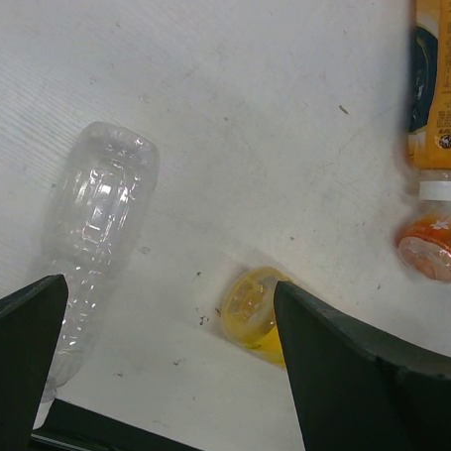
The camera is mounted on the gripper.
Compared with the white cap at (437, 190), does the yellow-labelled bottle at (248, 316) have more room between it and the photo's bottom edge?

no

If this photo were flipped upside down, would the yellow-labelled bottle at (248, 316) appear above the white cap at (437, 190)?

yes

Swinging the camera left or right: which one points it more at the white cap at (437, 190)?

right

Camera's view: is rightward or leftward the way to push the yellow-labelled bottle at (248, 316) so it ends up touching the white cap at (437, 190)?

rightward

